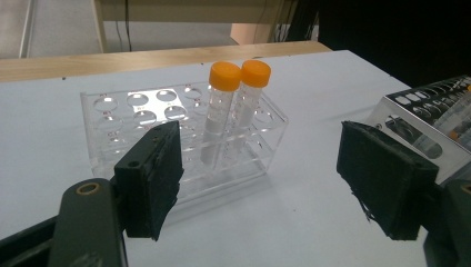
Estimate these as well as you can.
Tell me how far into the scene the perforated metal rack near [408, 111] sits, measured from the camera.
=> I'd say 10.4 inches.
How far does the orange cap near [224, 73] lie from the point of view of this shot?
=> Roughly 6.0 inches from the viewpoint.
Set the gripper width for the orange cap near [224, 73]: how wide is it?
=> 0.7 inches, roughly.
